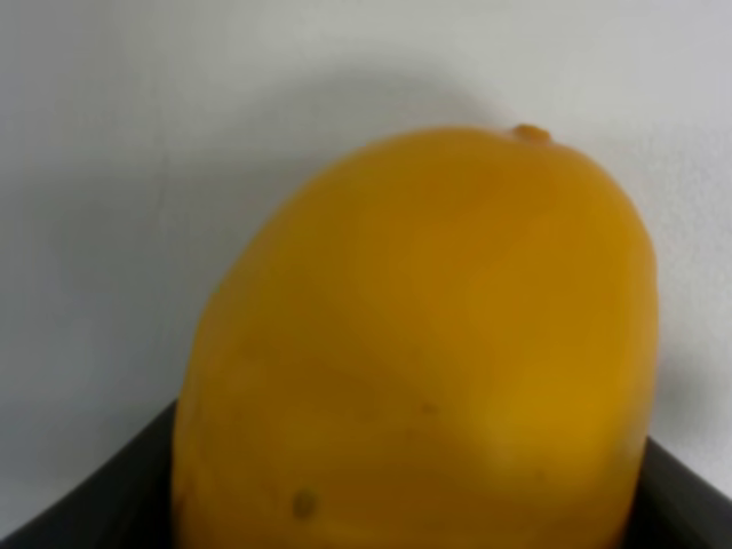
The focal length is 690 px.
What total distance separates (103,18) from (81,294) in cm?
4.7

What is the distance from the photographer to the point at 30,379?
0.419 ft

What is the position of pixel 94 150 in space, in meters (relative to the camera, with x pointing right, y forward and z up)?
(-0.047, 0.120, 0.021)

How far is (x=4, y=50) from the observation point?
4.67 inches

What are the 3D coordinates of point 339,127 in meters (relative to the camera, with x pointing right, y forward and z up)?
(-0.005, 0.119, 0.025)

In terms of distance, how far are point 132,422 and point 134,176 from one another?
4.5 cm

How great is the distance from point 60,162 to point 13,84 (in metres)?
0.01

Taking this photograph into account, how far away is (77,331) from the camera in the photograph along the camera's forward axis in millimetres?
125

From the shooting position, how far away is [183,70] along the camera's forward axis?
0.12 m

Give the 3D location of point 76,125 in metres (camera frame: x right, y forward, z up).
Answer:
(-0.050, 0.120, 0.026)

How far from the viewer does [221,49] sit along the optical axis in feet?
0.38

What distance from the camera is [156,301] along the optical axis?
0.12 metres

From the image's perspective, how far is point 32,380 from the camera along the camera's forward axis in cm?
12.8

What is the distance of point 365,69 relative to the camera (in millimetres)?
115

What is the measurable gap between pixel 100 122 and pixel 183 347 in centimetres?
4.1

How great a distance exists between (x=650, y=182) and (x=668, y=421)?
42mm

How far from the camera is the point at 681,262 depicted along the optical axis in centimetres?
11.6
